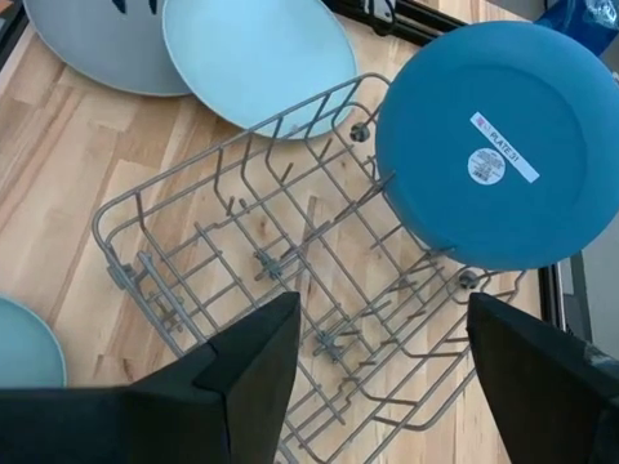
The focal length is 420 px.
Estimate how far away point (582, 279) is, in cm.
173.5
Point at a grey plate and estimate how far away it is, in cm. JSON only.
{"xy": [107, 43], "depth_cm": 50.3}
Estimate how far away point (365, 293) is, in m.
0.508
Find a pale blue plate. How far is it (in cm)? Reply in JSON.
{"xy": [259, 50], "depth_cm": 55.4}
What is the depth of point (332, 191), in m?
0.540
